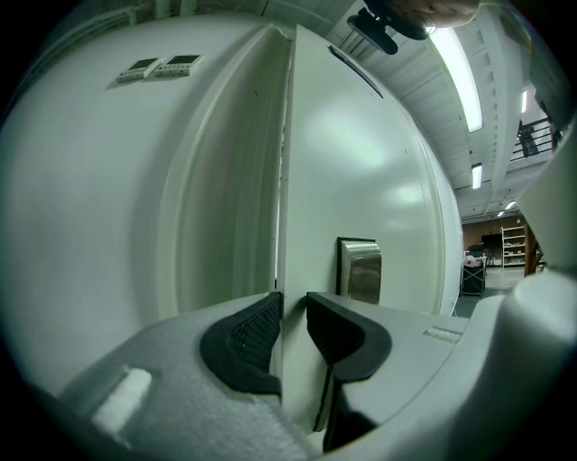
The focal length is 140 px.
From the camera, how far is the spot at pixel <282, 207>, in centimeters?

11.5

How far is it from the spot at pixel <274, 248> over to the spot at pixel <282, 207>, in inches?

1.4

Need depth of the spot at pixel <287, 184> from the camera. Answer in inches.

4.6

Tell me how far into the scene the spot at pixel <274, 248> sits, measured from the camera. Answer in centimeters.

11.3

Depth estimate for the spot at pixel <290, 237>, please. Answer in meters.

0.111

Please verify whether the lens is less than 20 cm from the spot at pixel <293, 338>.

Yes

